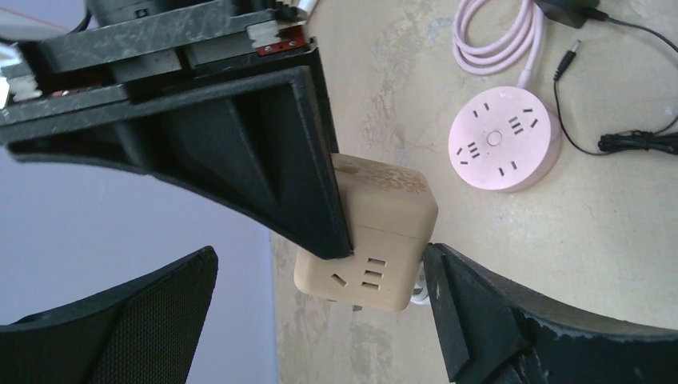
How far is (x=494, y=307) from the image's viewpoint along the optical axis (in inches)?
3.48

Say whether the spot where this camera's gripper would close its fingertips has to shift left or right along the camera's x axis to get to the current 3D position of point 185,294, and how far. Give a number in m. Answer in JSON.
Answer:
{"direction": "left", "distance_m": 0.045}

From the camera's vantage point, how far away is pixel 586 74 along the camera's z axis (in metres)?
0.30

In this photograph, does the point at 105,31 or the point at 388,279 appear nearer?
the point at 105,31

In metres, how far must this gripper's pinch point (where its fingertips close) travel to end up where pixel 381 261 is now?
0.03

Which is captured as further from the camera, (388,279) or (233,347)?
(233,347)

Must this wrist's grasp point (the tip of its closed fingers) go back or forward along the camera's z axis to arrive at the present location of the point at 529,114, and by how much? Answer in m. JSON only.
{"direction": "forward", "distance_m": 0.159}

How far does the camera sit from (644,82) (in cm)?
27.0

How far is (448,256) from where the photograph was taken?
0.13 m

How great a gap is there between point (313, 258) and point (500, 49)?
319mm

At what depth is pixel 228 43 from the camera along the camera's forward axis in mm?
112

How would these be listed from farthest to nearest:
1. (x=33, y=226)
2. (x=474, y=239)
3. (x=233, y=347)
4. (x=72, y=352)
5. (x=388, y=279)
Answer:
(x=233, y=347) > (x=33, y=226) > (x=474, y=239) > (x=388, y=279) > (x=72, y=352)

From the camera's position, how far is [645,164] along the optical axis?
10.51 inches

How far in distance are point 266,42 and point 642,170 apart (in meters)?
0.31

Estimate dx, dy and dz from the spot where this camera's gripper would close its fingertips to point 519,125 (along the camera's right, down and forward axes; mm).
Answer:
(169, -88, 166)

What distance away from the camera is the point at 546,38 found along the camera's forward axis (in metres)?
0.33

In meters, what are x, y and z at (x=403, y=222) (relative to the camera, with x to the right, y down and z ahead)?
(0.025, 0.011, 0.145)

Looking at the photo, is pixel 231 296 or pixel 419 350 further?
pixel 231 296

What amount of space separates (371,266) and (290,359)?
54.6 centimetres

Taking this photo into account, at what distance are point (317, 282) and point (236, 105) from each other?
0.09m

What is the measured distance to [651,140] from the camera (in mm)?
255

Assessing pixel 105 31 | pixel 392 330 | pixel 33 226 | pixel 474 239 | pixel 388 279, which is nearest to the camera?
pixel 105 31

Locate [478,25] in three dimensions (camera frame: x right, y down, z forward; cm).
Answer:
(15.0, -19.0, 38.1)

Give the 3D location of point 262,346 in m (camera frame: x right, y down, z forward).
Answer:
(-0.163, 0.300, 0.680)

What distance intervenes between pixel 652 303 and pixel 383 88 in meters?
0.37

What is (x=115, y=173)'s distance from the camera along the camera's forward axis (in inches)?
22.22

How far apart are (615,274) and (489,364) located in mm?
261
